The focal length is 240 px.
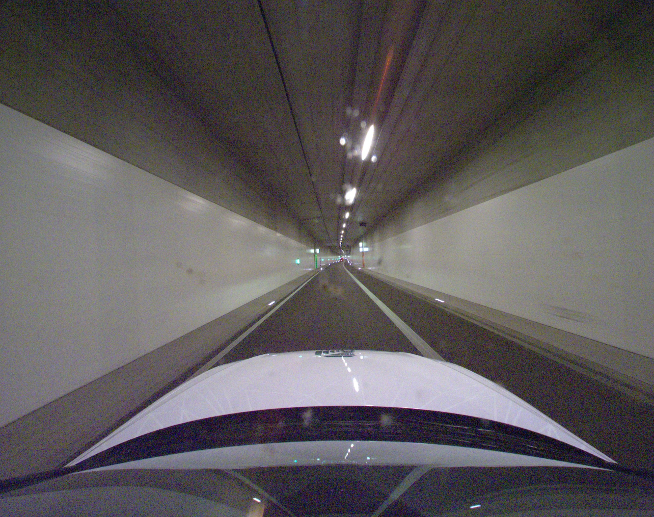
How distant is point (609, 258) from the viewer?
12.8 feet

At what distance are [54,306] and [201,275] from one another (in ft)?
10.0

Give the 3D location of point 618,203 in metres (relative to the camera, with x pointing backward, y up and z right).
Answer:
(-3.74, 0.81, 4.39)

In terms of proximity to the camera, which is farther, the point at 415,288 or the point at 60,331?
the point at 415,288

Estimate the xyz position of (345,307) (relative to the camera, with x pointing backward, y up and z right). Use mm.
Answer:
(-7963, -1628, 440)

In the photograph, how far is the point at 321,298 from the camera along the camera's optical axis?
9.81 metres

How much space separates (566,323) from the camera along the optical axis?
468 cm

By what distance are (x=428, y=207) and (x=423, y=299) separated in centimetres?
431

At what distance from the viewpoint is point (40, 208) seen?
8.68 feet

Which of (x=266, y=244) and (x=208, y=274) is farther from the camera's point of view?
(x=266, y=244)

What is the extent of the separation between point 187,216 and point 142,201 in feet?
4.31

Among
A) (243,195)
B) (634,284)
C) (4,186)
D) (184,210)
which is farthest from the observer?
(243,195)

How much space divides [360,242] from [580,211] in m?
38.6

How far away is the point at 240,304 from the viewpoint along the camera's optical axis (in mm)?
8049

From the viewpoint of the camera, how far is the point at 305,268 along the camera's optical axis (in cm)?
2617

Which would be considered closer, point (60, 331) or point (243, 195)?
point (60, 331)

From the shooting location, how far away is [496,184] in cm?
651

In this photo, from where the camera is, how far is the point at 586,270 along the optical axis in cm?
428

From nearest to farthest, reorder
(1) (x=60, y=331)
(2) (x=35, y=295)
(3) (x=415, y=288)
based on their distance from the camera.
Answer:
(2) (x=35, y=295)
(1) (x=60, y=331)
(3) (x=415, y=288)

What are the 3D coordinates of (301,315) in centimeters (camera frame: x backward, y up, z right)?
(-694, -163, -85)

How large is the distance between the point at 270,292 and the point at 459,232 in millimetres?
8389

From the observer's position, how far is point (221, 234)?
269 inches

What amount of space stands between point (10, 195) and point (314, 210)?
1494 cm
